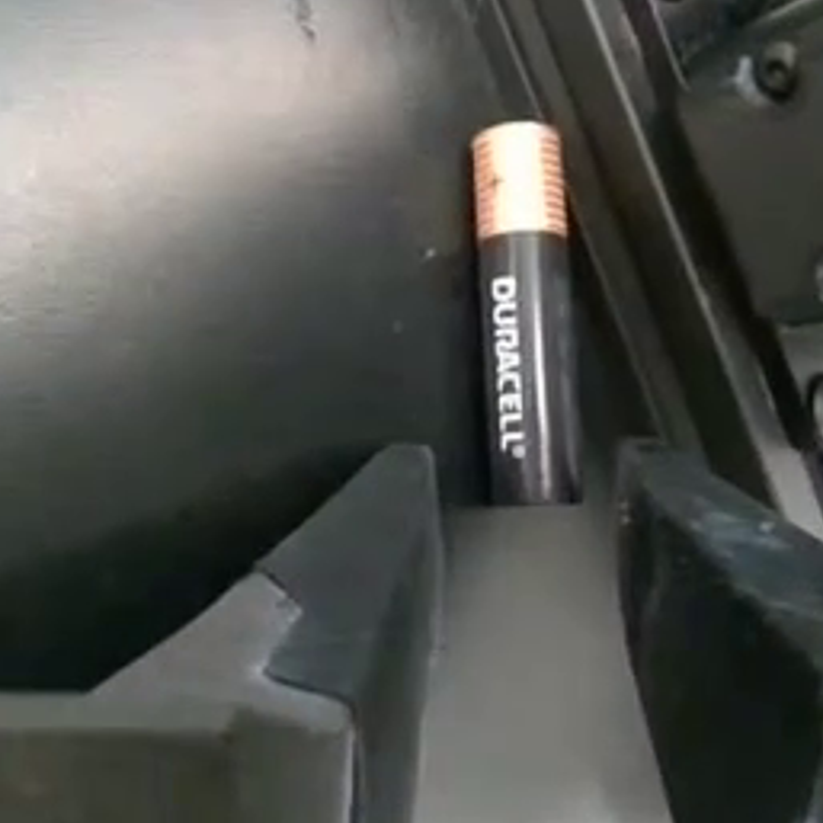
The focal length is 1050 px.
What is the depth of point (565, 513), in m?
0.118
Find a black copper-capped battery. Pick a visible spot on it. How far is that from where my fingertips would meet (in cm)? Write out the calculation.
Where the fingertips would meet: pixel (508, 487), depth ≈ 10.9 cm
Black copper-capped battery: pixel (520, 187), depth ≈ 10.5 cm
Ahead = object depth - fingertip depth = 10.5 - 10.9 = -0.4 cm
Right of the fingertips ≈ 0.1 cm
Down from the fingertips ≈ -3.1 cm
Distance = √(ahead² + right² + down²) = √((-0.4)² + 0.1² + (-3.1)²) = 3.1 cm
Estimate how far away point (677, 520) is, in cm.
8.3
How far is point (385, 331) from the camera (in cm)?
11.1
